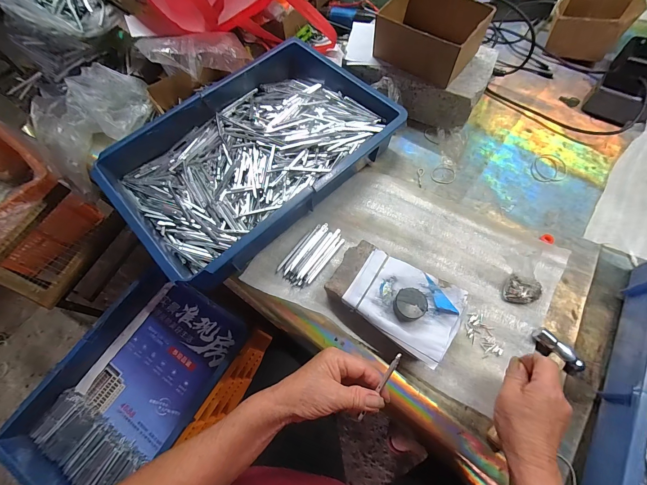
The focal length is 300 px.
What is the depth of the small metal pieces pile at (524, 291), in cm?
41.6
